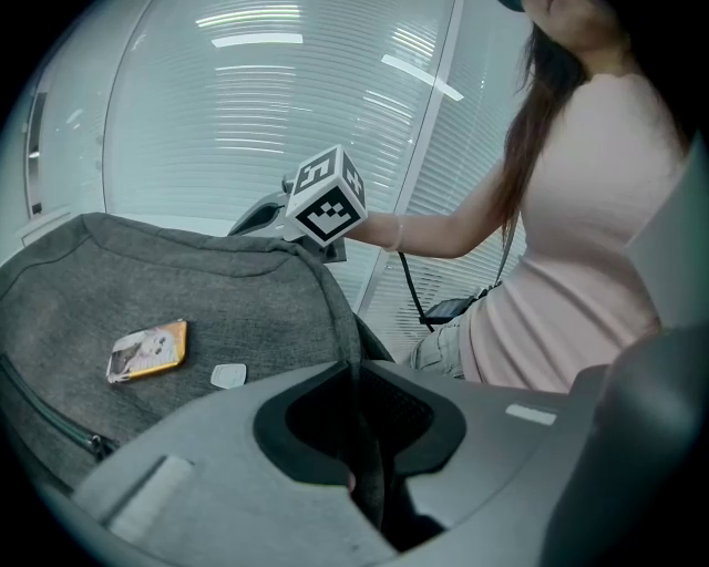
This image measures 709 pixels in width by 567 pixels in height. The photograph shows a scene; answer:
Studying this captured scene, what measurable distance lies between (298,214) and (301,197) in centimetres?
1.6

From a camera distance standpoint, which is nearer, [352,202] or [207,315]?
[207,315]

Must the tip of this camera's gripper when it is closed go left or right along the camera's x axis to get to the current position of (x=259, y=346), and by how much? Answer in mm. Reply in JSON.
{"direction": "left", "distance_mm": 75}

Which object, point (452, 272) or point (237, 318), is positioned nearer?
point (237, 318)

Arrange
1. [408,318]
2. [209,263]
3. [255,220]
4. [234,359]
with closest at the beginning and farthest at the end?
[234,359] → [209,263] → [255,220] → [408,318]

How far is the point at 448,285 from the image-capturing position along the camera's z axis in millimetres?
672

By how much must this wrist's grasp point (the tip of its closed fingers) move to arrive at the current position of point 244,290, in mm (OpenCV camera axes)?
(-108, -44, 24)

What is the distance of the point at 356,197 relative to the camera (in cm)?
15.2

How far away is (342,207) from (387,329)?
67.3 centimetres

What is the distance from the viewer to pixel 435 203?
18.61 inches

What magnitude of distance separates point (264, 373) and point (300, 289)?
7.6 centimetres

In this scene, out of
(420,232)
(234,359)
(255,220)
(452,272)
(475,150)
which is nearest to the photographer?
(234,359)

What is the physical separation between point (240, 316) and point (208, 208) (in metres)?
0.49

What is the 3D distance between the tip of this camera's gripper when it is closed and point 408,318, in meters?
0.67

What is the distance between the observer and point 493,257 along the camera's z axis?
647 millimetres

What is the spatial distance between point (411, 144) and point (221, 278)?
1.734ft

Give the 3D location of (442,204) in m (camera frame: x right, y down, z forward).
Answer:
(0.283, -0.246, 0.477)

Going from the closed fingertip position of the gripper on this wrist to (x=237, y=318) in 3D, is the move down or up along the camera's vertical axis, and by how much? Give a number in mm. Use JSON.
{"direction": "up", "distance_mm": 24}

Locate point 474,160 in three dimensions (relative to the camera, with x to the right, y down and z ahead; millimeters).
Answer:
(394, -397, 408)

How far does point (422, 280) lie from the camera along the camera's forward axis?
0.63m

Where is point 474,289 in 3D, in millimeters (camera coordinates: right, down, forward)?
(595, 47, 727)

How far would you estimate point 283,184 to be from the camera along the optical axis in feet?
0.58

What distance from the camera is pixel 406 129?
1.161 feet

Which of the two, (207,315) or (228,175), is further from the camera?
(228,175)

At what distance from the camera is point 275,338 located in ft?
0.39

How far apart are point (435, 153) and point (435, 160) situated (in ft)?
0.07

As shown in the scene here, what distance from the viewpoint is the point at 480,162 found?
413 mm
